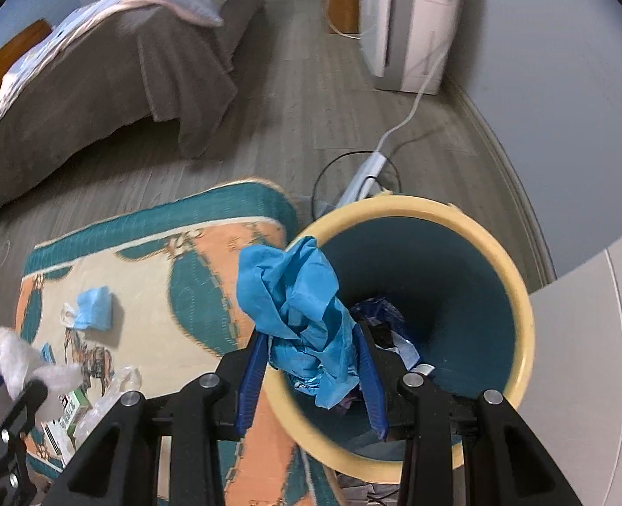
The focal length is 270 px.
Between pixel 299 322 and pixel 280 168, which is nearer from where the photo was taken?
pixel 299 322

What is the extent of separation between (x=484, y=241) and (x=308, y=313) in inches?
8.74

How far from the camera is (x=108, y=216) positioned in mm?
624

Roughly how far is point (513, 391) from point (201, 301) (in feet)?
1.025

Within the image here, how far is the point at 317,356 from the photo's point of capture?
0.101 metres

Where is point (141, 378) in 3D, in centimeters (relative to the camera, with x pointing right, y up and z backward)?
(-18.2, -13.2, -22.4)

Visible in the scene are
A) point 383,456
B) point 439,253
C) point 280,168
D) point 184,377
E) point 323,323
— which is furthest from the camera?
point 280,168

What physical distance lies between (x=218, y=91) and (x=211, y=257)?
2.049ft

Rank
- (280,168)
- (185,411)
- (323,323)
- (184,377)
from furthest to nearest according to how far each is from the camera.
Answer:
(280,168) → (184,377) → (323,323) → (185,411)

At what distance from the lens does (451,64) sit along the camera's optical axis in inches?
26.72

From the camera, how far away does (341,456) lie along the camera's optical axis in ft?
0.526

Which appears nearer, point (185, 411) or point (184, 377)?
point (185, 411)

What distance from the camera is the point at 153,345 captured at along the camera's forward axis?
9.40 inches

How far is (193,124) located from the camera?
623 mm

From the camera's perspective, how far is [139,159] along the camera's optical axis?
27.96 inches

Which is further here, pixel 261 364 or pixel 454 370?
pixel 454 370

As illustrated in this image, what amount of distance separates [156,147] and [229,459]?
0.872 metres

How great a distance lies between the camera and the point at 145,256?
0.279 meters

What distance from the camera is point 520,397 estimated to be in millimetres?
160

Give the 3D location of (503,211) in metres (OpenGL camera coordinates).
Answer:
(0.484, 0.110, -0.547)

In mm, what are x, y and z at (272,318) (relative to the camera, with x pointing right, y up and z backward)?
(-15, -25, -99)

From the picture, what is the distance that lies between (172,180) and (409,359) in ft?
2.301

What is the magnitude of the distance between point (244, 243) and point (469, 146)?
71.4 centimetres
